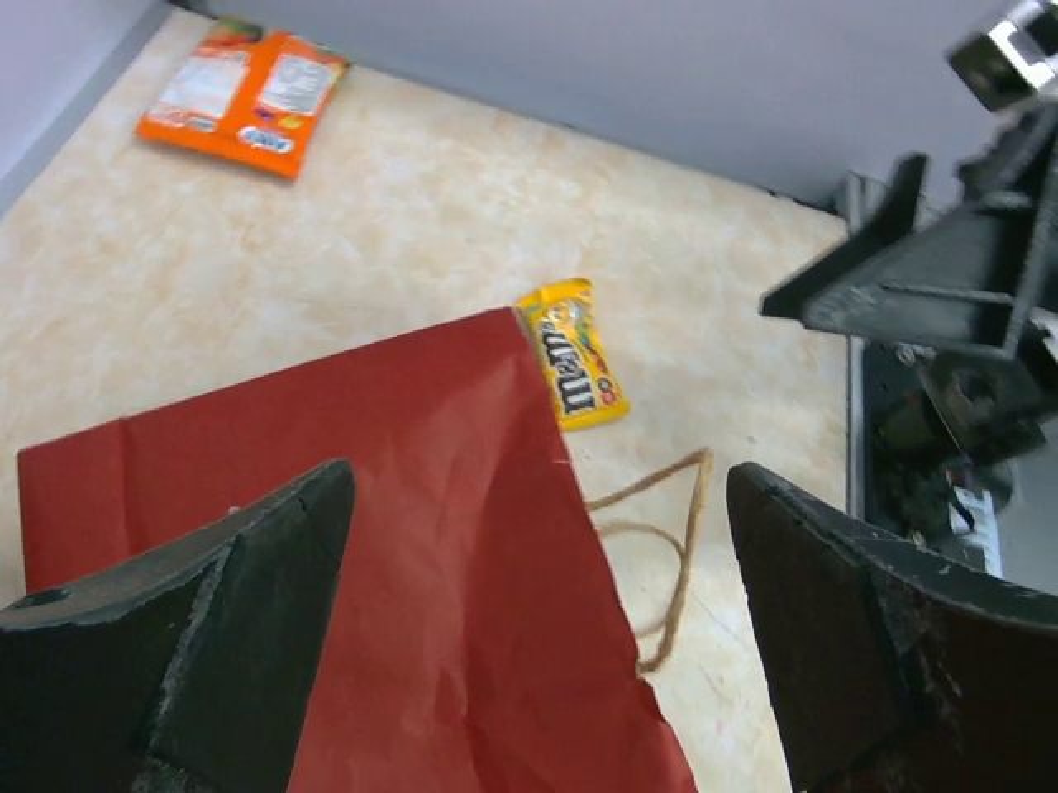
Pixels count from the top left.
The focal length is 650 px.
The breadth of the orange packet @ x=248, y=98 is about 5 inches.
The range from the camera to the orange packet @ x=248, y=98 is 22 inches.
